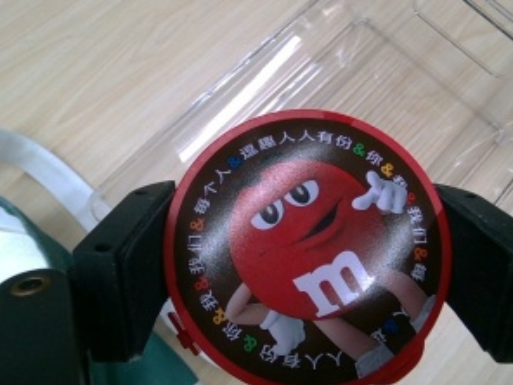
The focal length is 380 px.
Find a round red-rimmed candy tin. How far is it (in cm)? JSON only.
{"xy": [307, 238], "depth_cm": 8.2}
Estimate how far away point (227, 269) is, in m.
0.081
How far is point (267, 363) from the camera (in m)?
0.078
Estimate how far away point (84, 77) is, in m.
0.294
